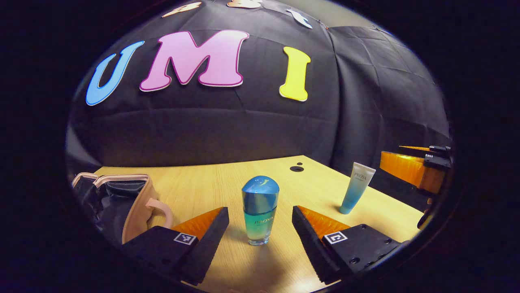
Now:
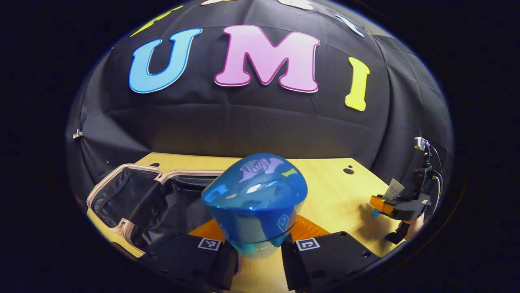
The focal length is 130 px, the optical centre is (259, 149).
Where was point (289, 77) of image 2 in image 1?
[209, 73]
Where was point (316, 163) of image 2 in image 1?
[258, 165]
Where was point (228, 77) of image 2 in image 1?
[151, 82]
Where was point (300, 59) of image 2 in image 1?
[223, 54]
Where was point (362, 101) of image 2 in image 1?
[303, 91]
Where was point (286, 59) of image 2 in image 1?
[207, 56]
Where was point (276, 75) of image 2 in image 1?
[196, 73]
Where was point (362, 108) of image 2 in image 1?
[303, 98]
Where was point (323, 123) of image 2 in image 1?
[254, 118]
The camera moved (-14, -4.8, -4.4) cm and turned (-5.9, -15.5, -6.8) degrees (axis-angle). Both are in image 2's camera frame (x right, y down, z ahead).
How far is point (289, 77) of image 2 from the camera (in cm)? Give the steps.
In image 1: (209, 73)
Lens distortion: too large to triangulate
Depth by eye ≈ 38.1 cm
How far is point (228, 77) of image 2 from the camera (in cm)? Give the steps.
In image 1: (151, 82)
Lens distortion: too large to triangulate
Depth by eye ≈ 35.7 cm
